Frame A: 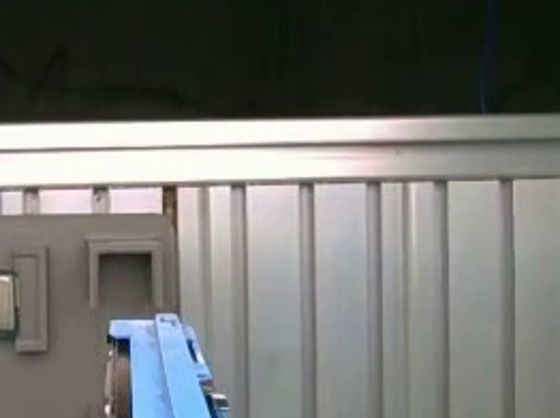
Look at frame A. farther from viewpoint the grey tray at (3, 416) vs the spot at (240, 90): the spot at (240, 90)
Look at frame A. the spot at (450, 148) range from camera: 514 millimetres
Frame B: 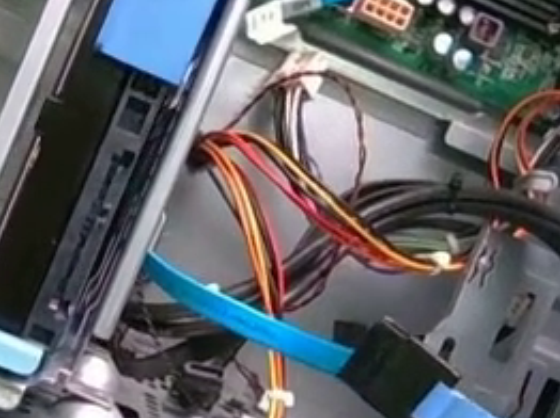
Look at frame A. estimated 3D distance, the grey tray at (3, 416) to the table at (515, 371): 300 millimetres
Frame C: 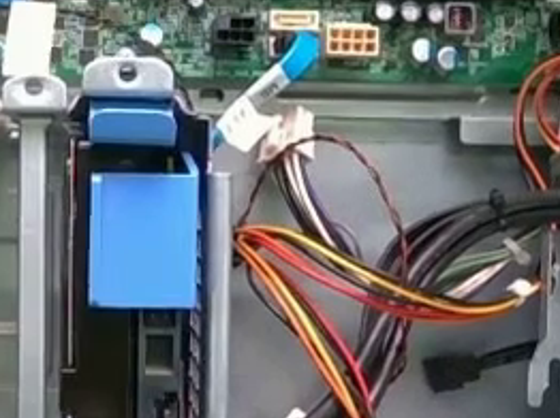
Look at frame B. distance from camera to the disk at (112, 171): 192 millimetres
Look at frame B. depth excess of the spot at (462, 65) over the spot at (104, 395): 102 millimetres
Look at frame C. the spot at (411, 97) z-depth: 332 millimetres
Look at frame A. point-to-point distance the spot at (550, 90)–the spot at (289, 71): 424 millimetres
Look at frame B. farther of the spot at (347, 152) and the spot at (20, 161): the spot at (347, 152)
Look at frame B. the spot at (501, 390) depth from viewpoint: 319 millimetres
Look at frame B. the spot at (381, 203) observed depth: 312 millimetres
